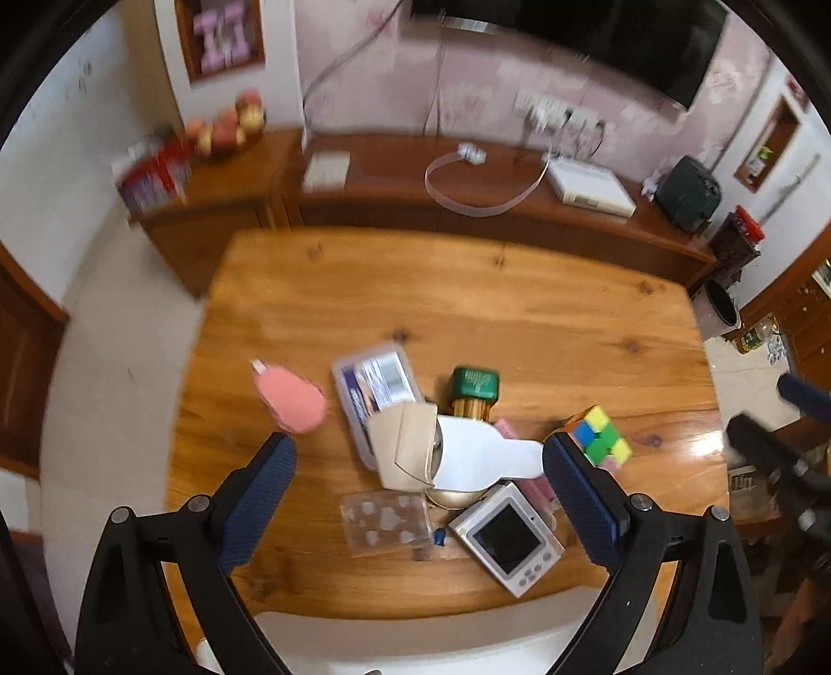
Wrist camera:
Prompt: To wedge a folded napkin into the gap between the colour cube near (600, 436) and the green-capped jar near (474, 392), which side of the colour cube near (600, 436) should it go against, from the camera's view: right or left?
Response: Left

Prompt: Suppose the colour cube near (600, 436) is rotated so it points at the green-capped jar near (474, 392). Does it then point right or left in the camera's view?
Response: Left

